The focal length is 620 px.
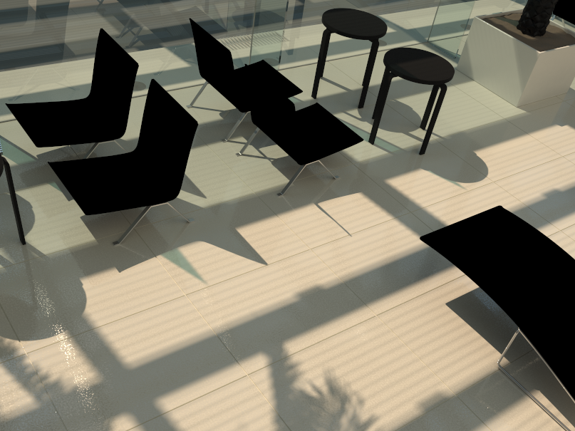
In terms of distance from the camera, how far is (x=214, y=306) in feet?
14.3

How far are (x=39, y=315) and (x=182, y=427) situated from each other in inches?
51.2

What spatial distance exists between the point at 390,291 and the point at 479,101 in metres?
3.67

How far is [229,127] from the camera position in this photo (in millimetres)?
6289

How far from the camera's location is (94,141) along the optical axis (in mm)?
5245

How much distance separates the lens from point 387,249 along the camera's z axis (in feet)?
16.9

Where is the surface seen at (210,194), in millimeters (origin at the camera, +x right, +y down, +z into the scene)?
(-658, -175, 5395)

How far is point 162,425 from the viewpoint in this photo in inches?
139

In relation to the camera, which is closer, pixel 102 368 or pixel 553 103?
pixel 102 368

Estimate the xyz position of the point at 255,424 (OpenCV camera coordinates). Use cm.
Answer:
(-19, 126, 362)

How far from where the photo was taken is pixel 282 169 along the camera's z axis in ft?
19.2

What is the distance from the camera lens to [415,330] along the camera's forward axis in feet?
14.6

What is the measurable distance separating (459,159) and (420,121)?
29.0 inches

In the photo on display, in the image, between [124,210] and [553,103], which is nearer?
[124,210]

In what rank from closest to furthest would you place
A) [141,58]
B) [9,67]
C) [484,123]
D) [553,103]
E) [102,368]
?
[102,368], [9,67], [141,58], [484,123], [553,103]

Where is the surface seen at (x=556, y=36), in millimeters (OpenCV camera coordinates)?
(3148, -2055, 7719)

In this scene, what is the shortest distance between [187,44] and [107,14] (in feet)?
2.97

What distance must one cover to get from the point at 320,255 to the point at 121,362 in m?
1.83

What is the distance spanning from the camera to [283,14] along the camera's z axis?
21.0 ft

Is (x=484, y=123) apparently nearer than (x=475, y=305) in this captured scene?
No

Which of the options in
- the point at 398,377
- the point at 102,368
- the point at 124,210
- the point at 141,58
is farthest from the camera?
the point at 141,58

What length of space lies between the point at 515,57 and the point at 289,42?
8.45 feet

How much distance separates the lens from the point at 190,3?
6.29 metres
